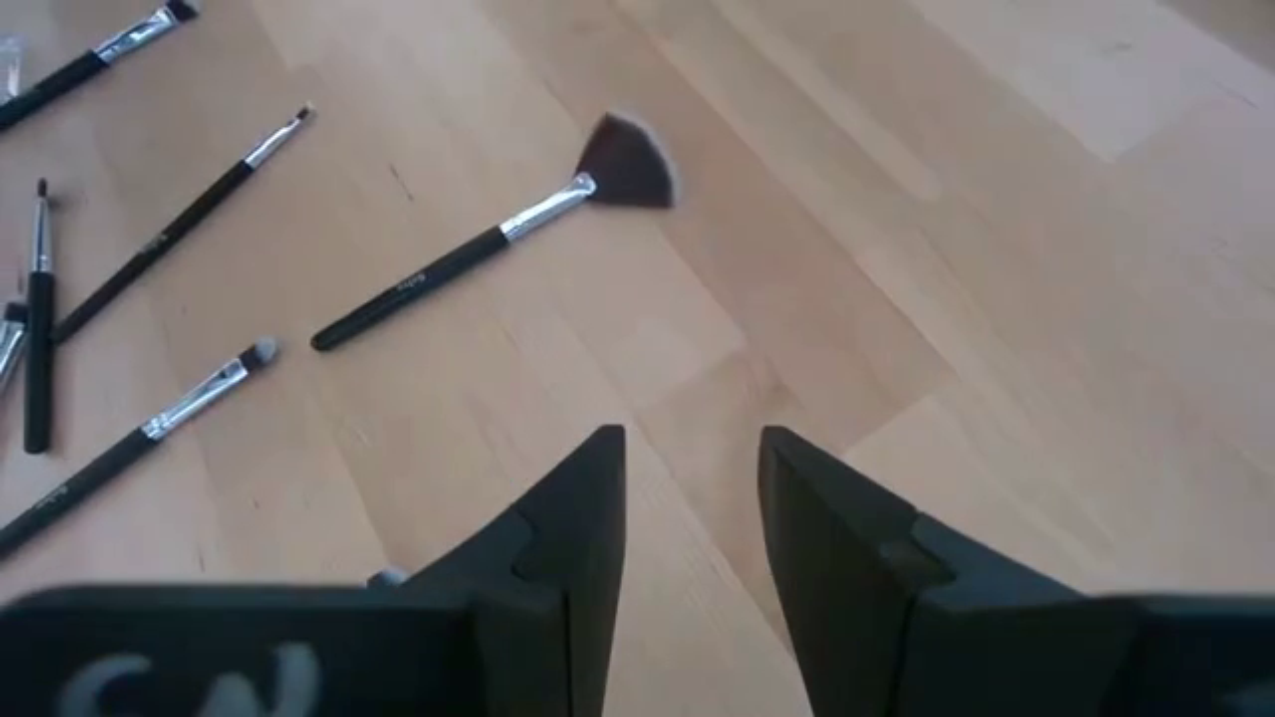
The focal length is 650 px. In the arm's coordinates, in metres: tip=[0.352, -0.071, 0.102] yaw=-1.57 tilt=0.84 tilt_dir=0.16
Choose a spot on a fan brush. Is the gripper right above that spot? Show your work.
Fan brush: at (596, 170)
Spot straight below the gripper: (723, 571)
Gap right in the picture ≈ -0.040 m
Gap up in the picture ≈ 0.152 m
Picture right, in the arm's axes = (cos(yaw), sin(yaw)) = (cos(-1.57), sin(-1.57)) = (0.001, -1.000)
Picture up, in the arm's axes = (-sin(yaw), cos(yaw)) = (1.000, 0.001)
Move = gap right × picture right + gap up × picture up = -0.040 × (0.001, -1.000) + 0.152 × (1.000, 0.001) = (0.152, 0.040) m
New position = tip + move = (0.352, -0.071) + (0.152, 0.040) = (0.504, -0.031) m
Length of the move = √(0.152² + 0.040²) = 0.157 m
Lined up (within 0.02 m)? 0.157 ≥ 0.02, so no
